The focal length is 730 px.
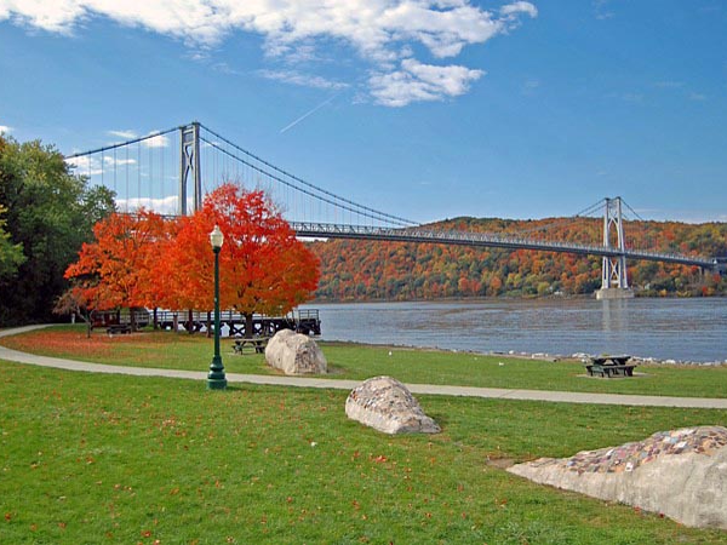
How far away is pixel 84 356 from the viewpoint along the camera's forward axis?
20.4 m

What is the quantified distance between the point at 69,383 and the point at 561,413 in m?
8.98

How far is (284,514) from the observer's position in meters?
6.76

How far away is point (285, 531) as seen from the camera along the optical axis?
6.37m

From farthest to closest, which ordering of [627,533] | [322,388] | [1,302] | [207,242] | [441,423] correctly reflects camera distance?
[1,302] → [207,242] → [322,388] → [441,423] → [627,533]

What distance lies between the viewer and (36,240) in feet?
131

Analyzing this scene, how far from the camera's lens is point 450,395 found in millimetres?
13086

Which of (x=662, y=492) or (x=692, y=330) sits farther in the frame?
(x=692, y=330)

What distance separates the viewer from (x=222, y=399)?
488 inches

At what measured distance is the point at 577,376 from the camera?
17996mm

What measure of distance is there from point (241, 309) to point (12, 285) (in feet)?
54.3

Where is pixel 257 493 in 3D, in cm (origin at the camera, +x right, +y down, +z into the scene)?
(-107, 224, 733)

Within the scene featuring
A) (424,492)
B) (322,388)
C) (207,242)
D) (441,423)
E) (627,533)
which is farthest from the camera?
(207,242)

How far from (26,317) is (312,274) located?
61.1 ft

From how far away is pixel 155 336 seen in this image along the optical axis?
3264cm

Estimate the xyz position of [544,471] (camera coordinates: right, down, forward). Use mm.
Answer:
(1953, 2150, 7830)

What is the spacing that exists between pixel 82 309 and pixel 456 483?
123 feet

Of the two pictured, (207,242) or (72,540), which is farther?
(207,242)

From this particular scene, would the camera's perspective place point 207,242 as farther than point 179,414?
Yes

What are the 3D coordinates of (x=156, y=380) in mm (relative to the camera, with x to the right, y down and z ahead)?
(-4126, 2166, 14464)

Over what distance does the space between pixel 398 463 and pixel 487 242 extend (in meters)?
67.4

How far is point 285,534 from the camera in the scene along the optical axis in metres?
6.29

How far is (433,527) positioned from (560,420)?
192 inches
